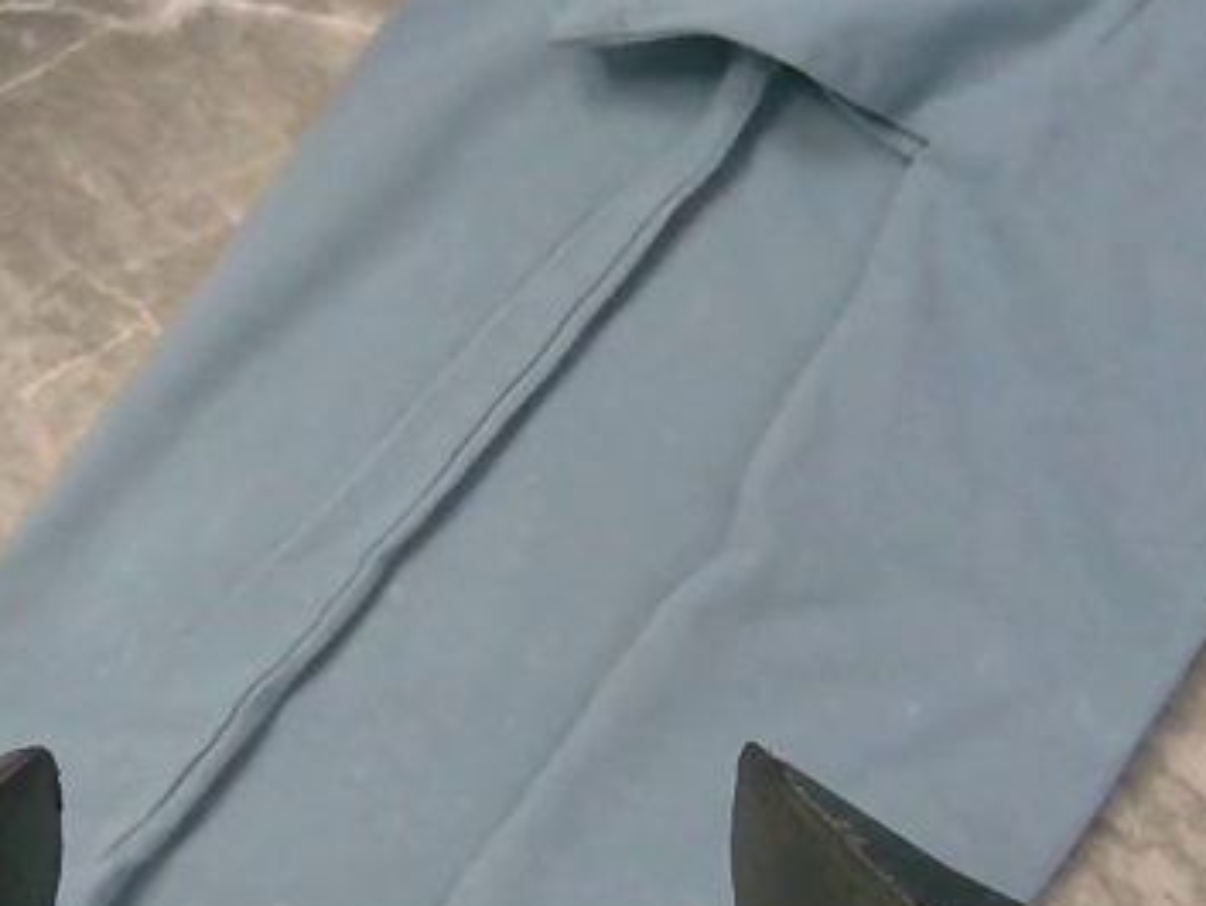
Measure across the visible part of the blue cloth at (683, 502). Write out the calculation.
Physical size: about 27.3 cm
Opposite edges: (268, 199), (1094, 801)
Apparent size = sqrt((1094 - 268)^2 + (801 - 199)^2) = 1022 px
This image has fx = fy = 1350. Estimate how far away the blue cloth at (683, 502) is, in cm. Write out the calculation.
Distance from the camera = focal length * physical size / apparent size = 1350 * 27.3 / 1022 = 36.1 cm
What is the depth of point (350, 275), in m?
0.384
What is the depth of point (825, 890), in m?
0.111
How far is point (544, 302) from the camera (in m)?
0.362
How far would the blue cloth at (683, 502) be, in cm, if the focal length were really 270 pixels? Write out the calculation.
Distance from the camera = focal length * physical size / apparent size = 270 * 27.3 / 1022 = 7.2 cm
